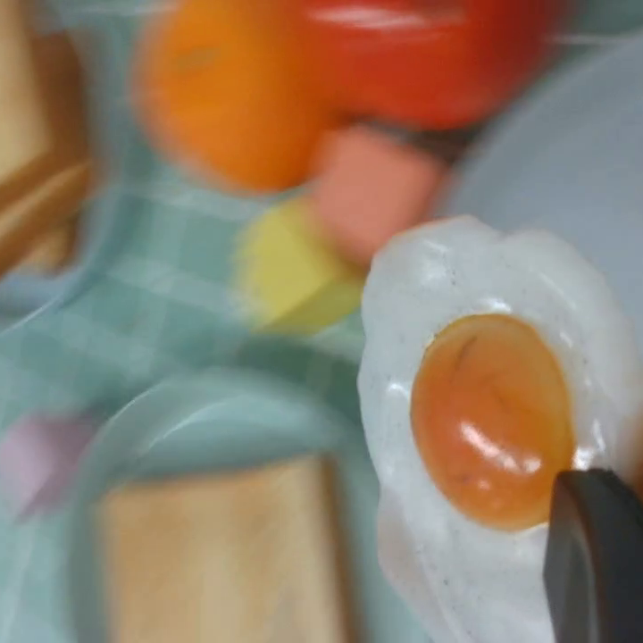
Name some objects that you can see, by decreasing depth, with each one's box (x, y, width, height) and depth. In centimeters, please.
1. bread slice: [20, 216, 60, 60]; 37.8 cm
2. light blue plate: [68, 370, 359, 273]; 33.5 cm
3. bread slice: [95, 458, 258, 185]; 30.1 cm
4. yellow block: [237, 198, 127, 136]; 27.1 cm
5. orange fruit: [134, 0, 203, 192]; 26.1 cm
6. pink block: [309, 125, 138, 141]; 25.4 cm
7. red tomato: [293, 0, 271, 129]; 21.6 cm

